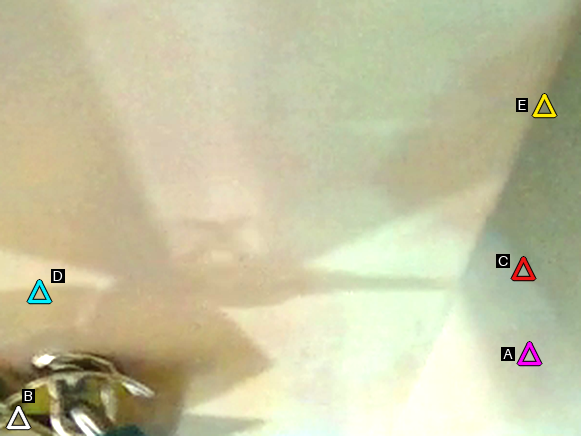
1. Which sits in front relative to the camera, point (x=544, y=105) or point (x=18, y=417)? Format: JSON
{"estimate": "point (x=18, y=417)"}
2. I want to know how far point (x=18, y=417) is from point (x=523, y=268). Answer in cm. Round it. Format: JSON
{"estimate_cm": 13}
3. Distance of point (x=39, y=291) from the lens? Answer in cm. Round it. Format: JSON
{"estimate_cm": 9}
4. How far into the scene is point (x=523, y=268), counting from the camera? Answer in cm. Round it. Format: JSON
{"estimate_cm": 19}
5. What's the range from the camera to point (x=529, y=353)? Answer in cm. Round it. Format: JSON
{"estimate_cm": 20}
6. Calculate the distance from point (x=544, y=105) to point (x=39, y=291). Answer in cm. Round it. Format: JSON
{"estimate_cm": 12}
